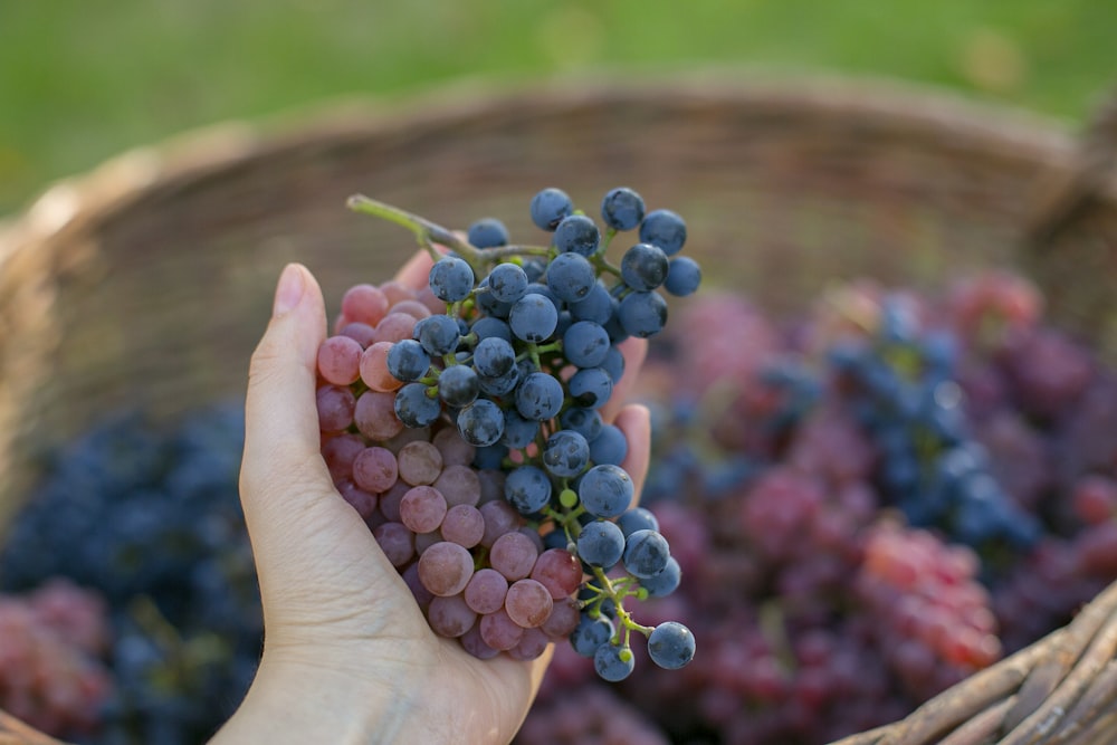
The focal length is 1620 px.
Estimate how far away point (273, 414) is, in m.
0.420
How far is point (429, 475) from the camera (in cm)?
41.9
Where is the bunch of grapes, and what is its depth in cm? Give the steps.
Pixel: (508, 429)
Edges: (488, 218), (528, 657)
Size in the image = √((528 - 488)² + (657 - 218)²) = 441 px
True size ≈ 11.5 cm
Depth = focal length × true size / size in the image = 1620 × 11.5 / 441 = 42.2 cm
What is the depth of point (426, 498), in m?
0.414
